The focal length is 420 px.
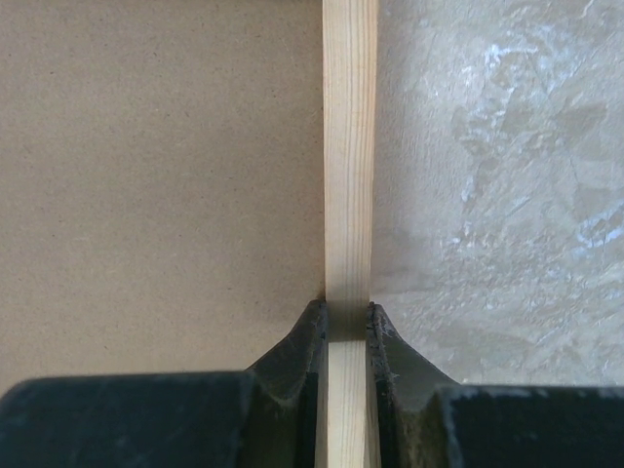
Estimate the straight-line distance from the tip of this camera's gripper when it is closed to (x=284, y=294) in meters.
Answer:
0.027

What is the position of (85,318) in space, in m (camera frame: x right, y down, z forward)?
(-0.086, 0.032, 0.170)

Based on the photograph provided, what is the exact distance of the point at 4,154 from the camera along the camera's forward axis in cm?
14.8

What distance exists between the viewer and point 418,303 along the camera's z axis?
6.29 inches

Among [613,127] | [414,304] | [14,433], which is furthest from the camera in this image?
[414,304]

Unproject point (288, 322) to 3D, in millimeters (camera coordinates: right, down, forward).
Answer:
(-9, 34, 164)

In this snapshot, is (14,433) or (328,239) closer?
(14,433)

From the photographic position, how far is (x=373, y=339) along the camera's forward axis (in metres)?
0.105

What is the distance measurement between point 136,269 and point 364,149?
9.5cm

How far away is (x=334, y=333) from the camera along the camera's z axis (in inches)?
4.29

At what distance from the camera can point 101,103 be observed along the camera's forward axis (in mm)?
138

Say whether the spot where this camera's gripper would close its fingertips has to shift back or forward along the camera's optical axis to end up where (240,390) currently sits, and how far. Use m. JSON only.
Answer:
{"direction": "back", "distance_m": 0.114}

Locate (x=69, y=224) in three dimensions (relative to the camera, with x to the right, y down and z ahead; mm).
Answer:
(-84, -3, 156)

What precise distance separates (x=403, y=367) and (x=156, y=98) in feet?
0.357

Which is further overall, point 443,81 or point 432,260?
point 432,260

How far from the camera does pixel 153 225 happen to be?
153mm

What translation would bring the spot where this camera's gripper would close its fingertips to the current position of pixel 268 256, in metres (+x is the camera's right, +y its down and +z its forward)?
(-0.029, -0.020, 0.007)

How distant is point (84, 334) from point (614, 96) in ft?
0.681

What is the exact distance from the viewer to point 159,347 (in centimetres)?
17.2

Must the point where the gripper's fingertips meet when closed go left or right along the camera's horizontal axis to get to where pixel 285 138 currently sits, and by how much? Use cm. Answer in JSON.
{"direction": "left", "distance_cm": 2.2}

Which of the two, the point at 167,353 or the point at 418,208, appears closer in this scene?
the point at 418,208

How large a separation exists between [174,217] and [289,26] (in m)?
0.073

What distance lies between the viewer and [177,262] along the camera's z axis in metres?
0.158

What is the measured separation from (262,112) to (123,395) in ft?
0.372

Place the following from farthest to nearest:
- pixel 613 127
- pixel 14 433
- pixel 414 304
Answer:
1. pixel 414 304
2. pixel 613 127
3. pixel 14 433

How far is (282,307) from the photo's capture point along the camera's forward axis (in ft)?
0.529

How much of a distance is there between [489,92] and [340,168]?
5.4 centimetres
